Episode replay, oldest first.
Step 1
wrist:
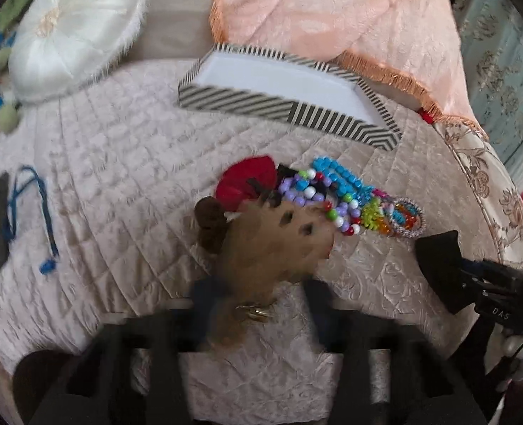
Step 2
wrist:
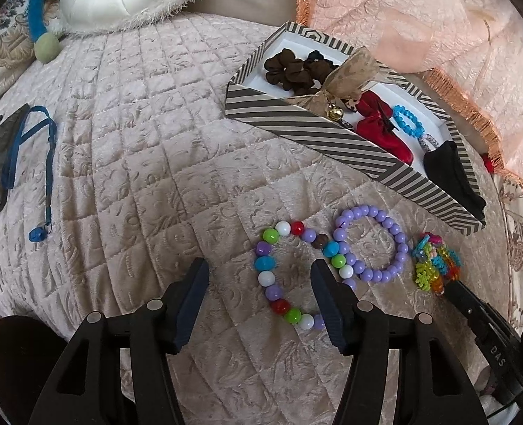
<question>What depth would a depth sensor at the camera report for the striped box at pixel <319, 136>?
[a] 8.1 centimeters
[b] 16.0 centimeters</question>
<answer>b</answer>
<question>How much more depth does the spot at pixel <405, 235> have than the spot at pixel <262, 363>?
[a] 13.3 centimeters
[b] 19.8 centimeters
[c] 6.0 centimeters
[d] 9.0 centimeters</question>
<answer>c</answer>
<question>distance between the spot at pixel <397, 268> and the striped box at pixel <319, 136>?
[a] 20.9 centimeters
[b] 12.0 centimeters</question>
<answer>b</answer>
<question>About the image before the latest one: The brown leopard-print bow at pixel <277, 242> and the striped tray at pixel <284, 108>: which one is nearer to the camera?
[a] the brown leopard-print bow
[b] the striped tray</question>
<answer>a</answer>
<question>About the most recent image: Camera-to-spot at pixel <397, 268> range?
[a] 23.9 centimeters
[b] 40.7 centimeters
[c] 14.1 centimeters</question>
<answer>c</answer>
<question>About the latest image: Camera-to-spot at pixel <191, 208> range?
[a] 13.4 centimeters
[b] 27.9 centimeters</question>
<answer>a</answer>
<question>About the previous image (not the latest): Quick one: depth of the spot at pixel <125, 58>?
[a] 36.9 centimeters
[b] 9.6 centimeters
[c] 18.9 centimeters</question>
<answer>a</answer>
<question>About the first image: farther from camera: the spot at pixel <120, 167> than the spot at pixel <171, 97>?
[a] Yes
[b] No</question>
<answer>b</answer>
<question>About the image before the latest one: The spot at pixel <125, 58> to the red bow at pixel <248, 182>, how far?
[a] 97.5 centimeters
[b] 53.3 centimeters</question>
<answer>b</answer>
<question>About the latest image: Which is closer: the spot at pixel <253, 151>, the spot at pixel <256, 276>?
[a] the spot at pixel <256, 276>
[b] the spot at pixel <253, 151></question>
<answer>a</answer>
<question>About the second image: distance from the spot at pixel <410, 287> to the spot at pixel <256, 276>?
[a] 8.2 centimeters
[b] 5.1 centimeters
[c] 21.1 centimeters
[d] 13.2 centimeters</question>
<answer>d</answer>
